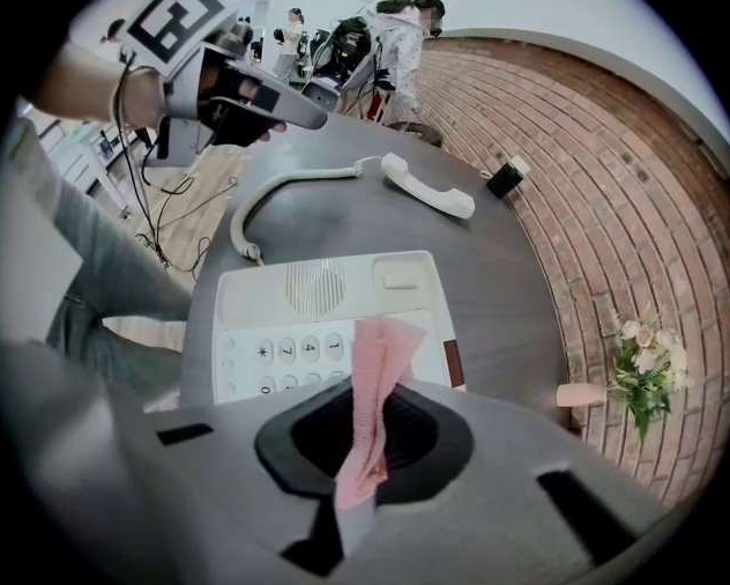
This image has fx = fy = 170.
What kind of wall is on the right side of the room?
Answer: A reddish-brown brick wall.
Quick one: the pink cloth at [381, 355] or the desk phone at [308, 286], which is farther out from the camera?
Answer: The desk phone, by depth.
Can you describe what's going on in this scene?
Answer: A gripper holds a pink cloth over a white push-button telephone on a dark tabletop, with the phone's handset lying off its base. A person in jeans stands to the left with another gripper device at their hand. Flowers stand near a brick wall on the right, and someone else is visible in the background.
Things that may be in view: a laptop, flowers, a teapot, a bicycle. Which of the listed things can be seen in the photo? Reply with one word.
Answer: Flowers
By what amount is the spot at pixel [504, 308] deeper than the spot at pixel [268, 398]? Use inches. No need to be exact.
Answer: Roughly 8 inches.
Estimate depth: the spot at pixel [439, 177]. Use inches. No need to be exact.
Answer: That's 15 inches.
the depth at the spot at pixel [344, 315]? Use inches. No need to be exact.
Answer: About 5 inches.
